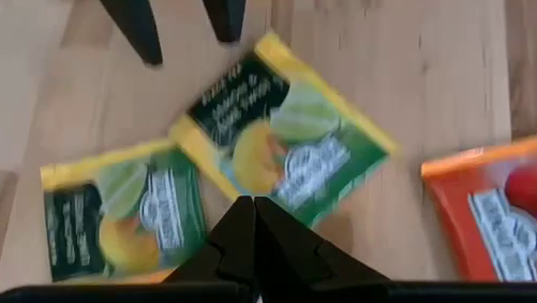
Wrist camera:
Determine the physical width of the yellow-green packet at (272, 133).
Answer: The yellow-green packet at (272, 133): about 3.0 in.
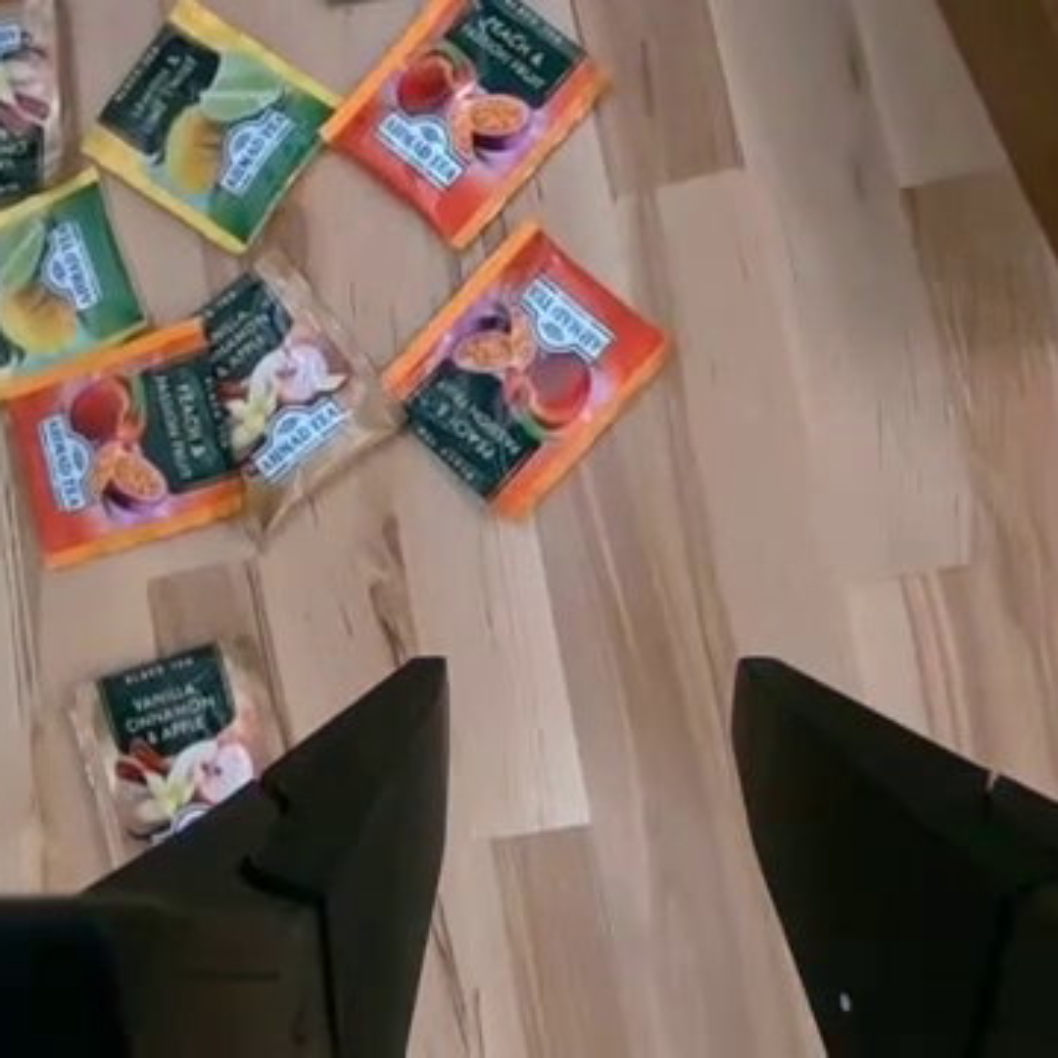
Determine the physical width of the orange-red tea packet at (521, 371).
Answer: The orange-red tea packet at (521, 371): about 3.0 in.
